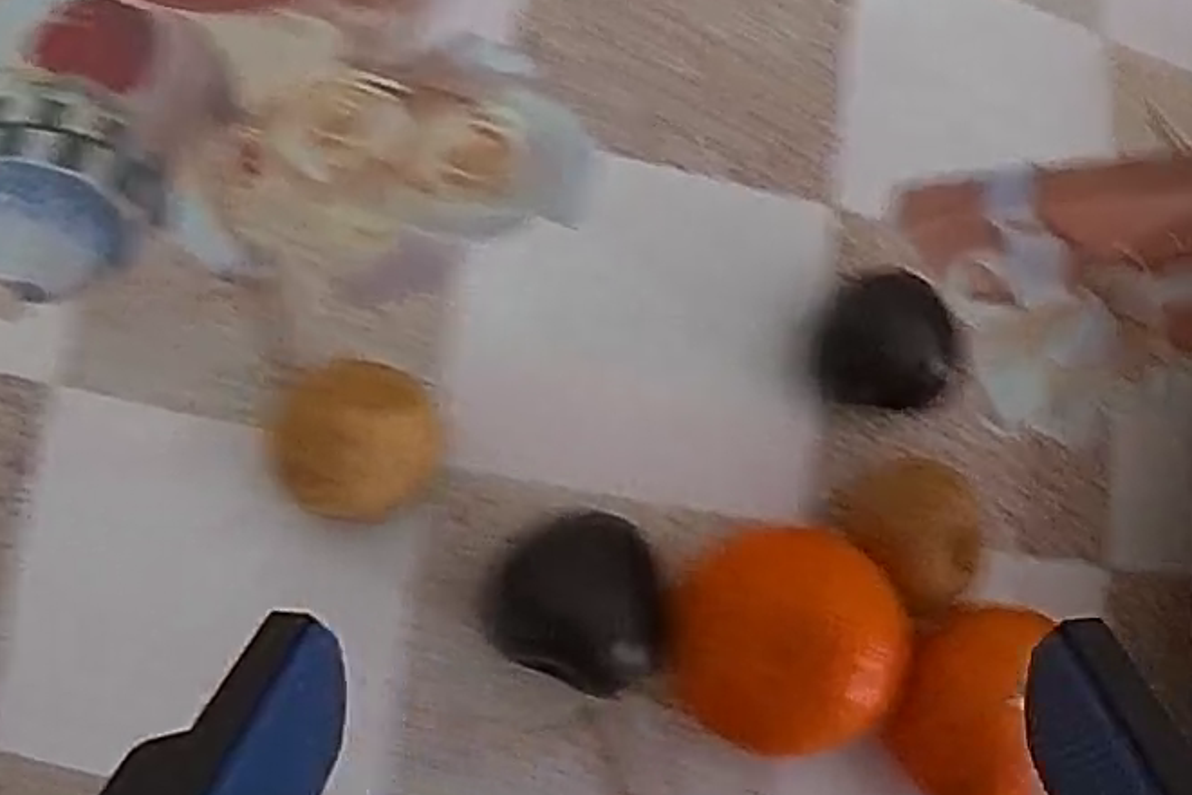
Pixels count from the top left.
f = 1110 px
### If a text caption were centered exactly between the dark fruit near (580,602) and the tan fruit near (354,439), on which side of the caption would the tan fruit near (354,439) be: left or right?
left

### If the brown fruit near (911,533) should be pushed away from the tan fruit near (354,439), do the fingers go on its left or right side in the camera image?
left

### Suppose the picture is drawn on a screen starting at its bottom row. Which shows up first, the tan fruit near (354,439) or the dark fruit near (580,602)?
the dark fruit

